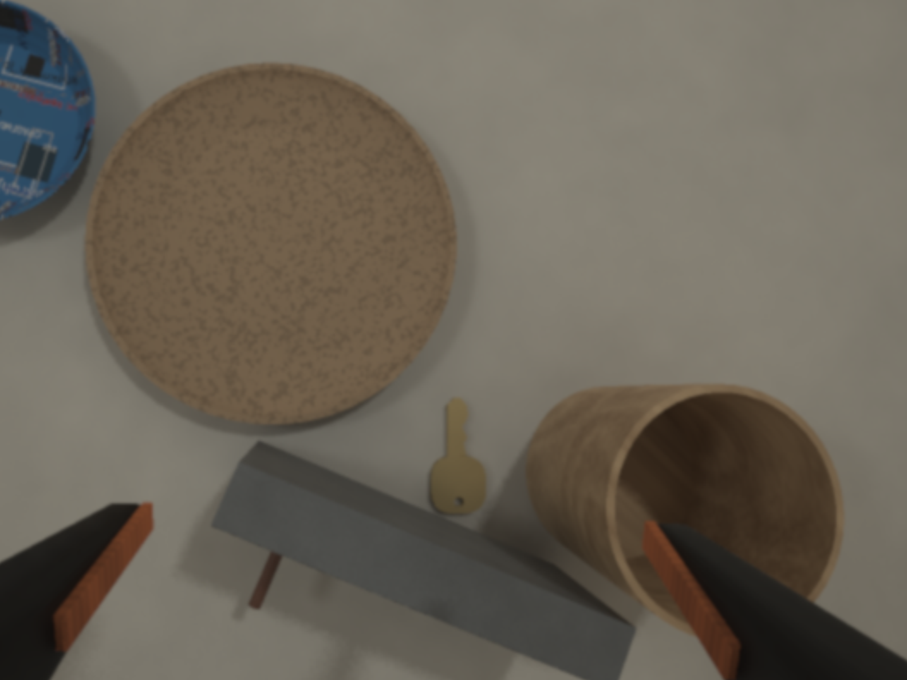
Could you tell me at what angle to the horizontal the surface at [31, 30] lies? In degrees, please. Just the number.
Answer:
55
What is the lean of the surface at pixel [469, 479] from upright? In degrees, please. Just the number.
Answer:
90
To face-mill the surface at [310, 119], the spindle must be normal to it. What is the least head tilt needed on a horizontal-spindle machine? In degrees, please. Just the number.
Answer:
71
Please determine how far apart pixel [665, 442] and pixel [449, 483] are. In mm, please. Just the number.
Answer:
93
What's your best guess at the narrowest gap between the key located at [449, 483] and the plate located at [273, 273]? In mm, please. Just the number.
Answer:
26
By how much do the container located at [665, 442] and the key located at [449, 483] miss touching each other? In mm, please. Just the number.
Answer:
18
